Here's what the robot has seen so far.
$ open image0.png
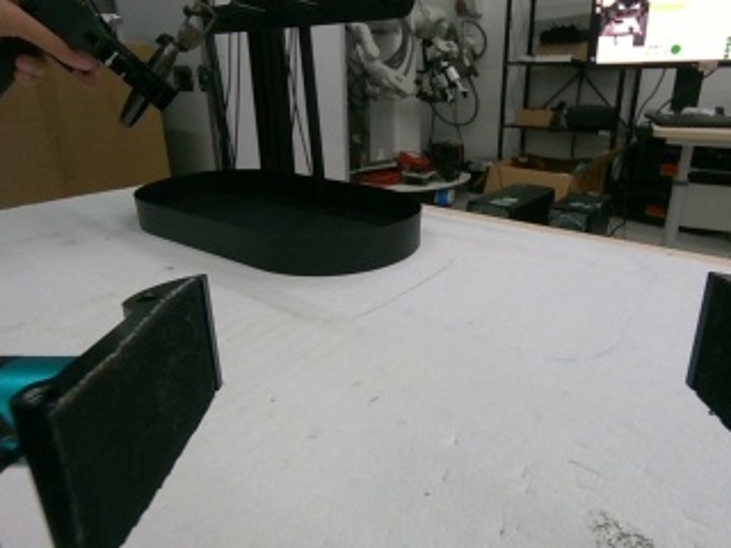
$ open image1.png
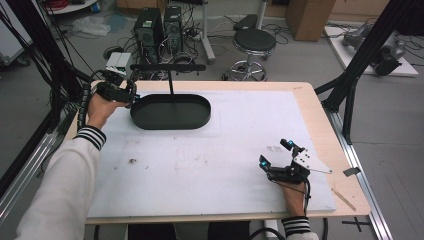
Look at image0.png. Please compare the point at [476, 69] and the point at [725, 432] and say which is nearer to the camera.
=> The point at [725, 432]
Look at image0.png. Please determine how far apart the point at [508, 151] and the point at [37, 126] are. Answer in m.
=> Roughly 2.59 m
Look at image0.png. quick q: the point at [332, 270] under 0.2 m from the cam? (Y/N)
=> N
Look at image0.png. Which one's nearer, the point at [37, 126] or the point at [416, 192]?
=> The point at [37, 126]
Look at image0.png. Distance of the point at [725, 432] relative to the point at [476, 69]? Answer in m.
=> Roughly 3.38 m
